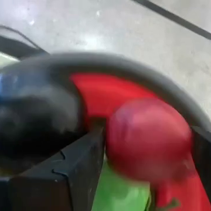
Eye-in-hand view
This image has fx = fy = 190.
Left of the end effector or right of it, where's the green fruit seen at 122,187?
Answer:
left
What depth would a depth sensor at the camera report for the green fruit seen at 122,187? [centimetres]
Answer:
12 cm
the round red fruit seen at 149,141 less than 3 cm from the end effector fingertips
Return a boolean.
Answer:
true
